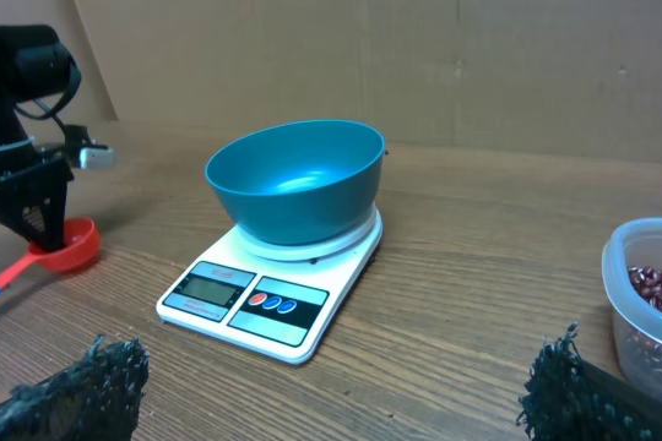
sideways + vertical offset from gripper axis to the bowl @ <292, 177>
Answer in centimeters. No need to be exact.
left 6, then down 7

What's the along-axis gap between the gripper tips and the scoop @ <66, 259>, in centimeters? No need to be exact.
28

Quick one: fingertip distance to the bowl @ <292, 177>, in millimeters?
372

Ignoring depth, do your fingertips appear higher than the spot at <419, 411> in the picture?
yes

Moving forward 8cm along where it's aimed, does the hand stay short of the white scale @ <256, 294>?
yes

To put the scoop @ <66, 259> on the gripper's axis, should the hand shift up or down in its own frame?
down

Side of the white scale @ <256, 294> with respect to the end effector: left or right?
left

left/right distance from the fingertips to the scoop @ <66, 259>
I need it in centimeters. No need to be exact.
left 29

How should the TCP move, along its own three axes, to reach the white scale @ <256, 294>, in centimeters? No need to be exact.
left 7, then down 13, then forward 21

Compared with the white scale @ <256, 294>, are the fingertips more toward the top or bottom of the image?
bottom

